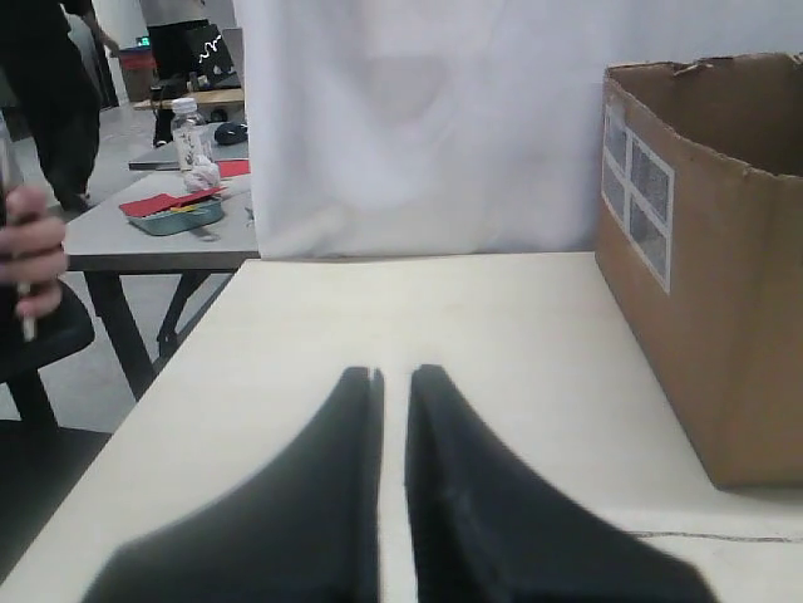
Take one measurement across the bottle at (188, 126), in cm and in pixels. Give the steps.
True span ≈ 9.8 cm
Edge pixels: (182, 98), (195, 158)
Span in pixels = √((195 - 182)² + (158 - 98)²) = 61 px
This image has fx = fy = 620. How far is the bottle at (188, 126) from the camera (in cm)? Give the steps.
Distance = focal length · true span / span in pixels = 620 · 9.8 / 61 = 99.6 cm
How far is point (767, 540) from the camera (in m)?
0.333
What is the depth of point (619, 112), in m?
0.525
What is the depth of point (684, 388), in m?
0.407
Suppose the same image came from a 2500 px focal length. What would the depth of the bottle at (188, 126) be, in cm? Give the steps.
Distance = focal length · true span / span in pixels = 2500 · 9.8 / 61 = 401.6 cm
